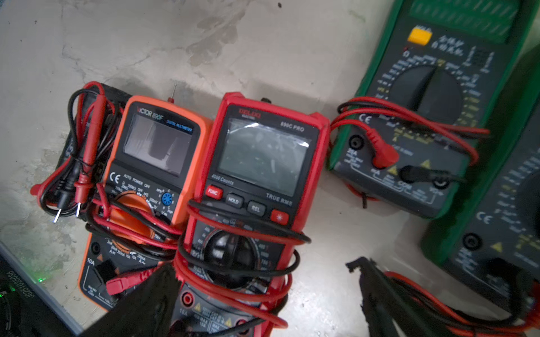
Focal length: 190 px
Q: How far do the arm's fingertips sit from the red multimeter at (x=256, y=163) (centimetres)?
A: 6.5 centimetres.
